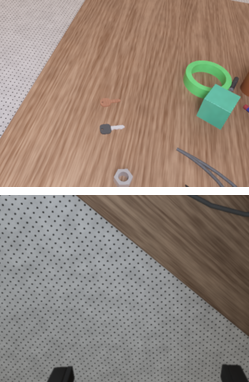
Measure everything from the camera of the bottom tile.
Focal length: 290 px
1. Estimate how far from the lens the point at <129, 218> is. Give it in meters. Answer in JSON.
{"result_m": 0.340}
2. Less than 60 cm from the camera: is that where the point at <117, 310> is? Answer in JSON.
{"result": false}
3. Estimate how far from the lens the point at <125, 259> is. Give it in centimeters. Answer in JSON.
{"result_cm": 107.9}
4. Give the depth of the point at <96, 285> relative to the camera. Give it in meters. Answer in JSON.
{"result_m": 1.147}
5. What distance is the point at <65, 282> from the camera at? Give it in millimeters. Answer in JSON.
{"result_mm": 1150}
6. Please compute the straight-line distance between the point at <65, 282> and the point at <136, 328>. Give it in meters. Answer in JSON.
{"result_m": 0.358}
